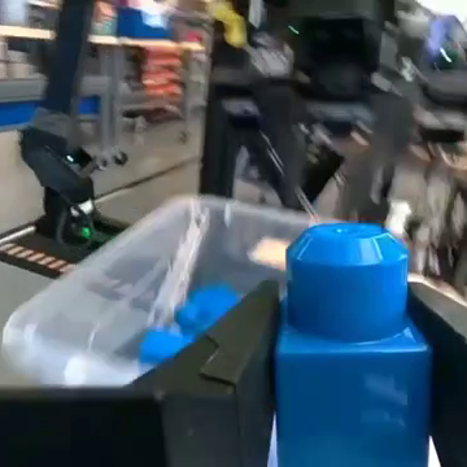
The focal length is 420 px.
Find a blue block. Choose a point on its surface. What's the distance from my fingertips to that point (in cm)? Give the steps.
Where the fingertips would meet: pixel (337, 305), depth ~ 10.9 cm
Blue block: pixel (345, 280), depth ~ 8.2 cm
Forward = object depth - fingertip depth = 8.2 - 10.9 = -2.7 cm
Right of the fingertips ~ -0.1 cm
Down from the fingertips ~ -0.9 cm
Total distance = sqrt(forward**2 + right**2 + down**2) = sqrt((-2.7)**2 + (-0.1)**2 + (-0.9)**2) = 2.8 cm
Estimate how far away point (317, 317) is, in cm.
8.5
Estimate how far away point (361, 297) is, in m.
0.08
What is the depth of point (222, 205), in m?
0.43
